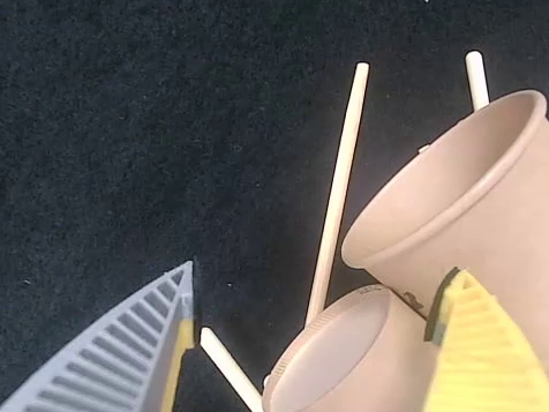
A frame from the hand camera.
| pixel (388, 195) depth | 7.2 inches |
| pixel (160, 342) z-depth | 4.0 inches |
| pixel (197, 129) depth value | 7.5 inches |
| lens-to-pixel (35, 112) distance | 7.2 inches |
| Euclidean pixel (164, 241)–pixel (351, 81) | 3.7 inches |
